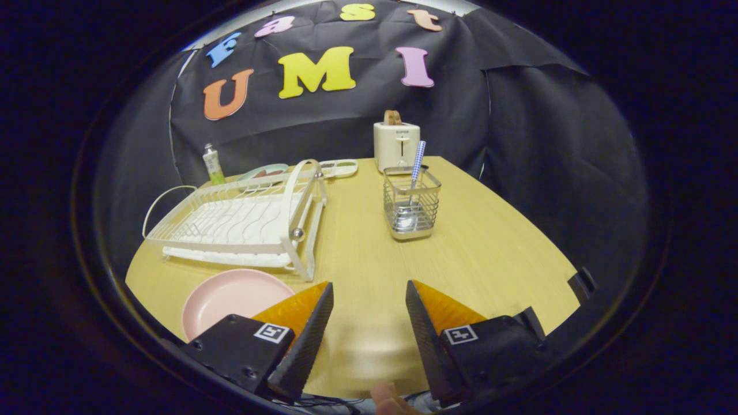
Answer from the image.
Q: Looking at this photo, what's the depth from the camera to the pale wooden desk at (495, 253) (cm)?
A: 23.6cm
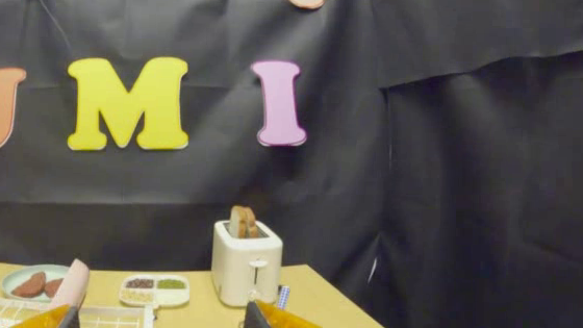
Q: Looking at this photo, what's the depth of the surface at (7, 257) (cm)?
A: 66.7cm
